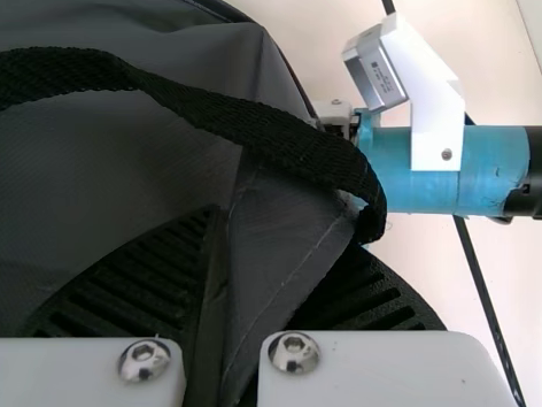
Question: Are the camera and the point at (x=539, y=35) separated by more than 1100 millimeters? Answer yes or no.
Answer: no

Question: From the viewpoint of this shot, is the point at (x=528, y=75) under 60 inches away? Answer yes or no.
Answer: yes

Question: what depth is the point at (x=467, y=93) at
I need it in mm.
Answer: The camera is 559 millimeters from the point at (x=467, y=93).

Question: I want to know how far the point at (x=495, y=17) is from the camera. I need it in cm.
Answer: It's roughly 62.8 centimeters from the lens.

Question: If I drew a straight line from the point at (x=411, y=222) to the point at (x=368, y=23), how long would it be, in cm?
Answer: ~22.5 centimeters

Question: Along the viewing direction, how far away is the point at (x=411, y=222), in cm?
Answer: Roughly 46.3 centimeters from the viewpoint.

